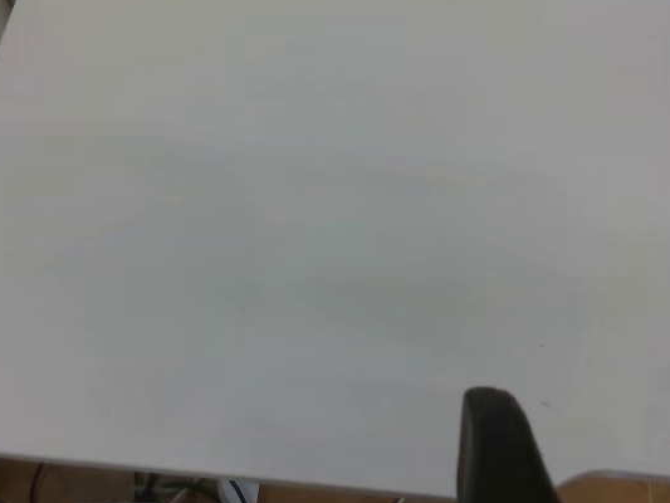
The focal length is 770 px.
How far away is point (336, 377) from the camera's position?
0.487m

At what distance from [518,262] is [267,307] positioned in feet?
0.563

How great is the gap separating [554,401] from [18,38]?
484 mm

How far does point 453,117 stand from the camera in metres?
0.572

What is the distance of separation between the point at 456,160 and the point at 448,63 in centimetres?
8.7

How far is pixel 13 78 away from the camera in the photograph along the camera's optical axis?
1.958ft

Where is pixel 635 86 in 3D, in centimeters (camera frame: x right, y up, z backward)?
(22.3, 12.3, -58.0)

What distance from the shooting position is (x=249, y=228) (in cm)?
53.6

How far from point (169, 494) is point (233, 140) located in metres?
0.853

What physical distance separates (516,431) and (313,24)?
0.548 metres

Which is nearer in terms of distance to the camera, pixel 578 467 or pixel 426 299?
pixel 578 467

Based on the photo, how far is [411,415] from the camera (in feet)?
1.558

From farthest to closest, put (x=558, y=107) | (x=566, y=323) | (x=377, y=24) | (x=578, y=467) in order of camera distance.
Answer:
(x=377, y=24) > (x=558, y=107) > (x=566, y=323) > (x=578, y=467)

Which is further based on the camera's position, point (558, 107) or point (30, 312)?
point (558, 107)

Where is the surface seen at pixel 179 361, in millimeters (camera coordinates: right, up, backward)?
(-100, -71, -494)

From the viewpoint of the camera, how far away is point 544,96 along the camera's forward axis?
578 mm

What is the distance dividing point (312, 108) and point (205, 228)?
12.4cm

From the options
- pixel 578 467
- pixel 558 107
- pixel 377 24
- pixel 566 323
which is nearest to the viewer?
pixel 578 467

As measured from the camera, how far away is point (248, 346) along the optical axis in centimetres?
49.7

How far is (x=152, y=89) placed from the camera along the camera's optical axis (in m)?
0.590

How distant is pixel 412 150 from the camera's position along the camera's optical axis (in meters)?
0.560

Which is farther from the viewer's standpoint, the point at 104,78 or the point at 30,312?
the point at 104,78

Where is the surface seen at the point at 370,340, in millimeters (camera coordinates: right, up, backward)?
(23, -58, -497)
